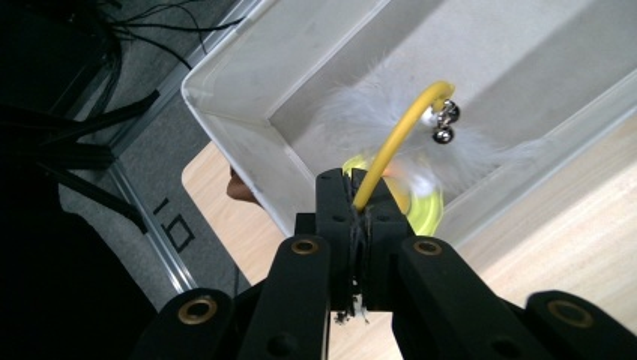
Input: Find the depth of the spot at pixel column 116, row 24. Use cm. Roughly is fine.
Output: approx. 139 centimetres
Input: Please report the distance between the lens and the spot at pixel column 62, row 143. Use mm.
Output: approx. 1218 millimetres
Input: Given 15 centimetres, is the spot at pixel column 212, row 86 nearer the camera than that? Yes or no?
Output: no
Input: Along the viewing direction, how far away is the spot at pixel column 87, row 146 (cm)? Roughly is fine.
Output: approx. 134 centimetres
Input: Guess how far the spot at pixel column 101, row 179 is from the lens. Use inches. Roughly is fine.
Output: approx. 56 inches
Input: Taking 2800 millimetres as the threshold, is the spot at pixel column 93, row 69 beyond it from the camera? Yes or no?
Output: no
